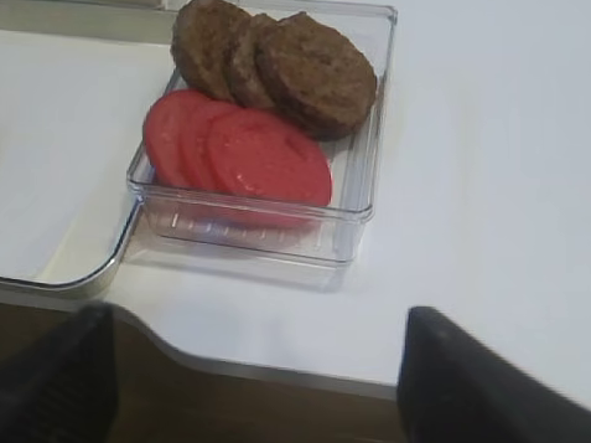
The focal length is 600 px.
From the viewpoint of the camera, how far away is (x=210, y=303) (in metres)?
0.33

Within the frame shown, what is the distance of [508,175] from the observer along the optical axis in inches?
15.66

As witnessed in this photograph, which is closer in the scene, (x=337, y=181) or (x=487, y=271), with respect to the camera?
(x=487, y=271)

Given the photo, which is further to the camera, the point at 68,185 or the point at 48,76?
the point at 48,76

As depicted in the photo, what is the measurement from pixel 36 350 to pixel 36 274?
0.869 ft

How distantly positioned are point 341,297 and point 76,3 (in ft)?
1.03

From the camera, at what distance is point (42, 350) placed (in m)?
0.09

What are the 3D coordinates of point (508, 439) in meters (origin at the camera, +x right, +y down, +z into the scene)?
(0.026, 0.027, 0.076)

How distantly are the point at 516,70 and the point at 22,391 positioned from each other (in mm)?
457

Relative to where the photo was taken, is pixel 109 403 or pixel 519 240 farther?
pixel 519 240

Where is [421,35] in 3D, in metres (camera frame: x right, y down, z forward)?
(0.100, -0.148, 0.493)

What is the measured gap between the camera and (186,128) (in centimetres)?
34.5

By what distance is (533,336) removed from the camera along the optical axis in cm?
32.5

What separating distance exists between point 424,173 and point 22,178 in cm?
25.9

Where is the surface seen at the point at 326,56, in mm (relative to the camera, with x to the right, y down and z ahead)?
(21, -111, 412)

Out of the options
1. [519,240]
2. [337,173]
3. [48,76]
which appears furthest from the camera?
[48,76]

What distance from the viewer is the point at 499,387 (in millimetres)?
87

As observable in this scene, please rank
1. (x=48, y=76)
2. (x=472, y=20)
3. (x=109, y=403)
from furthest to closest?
(x=472, y=20) > (x=48, y=76) > (x=109, y=403)

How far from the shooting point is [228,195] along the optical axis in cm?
31.1

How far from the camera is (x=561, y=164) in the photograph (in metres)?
0.41

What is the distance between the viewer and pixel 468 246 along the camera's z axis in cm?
36.1

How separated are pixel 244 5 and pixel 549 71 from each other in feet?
0.76

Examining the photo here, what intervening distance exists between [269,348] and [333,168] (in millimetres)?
133
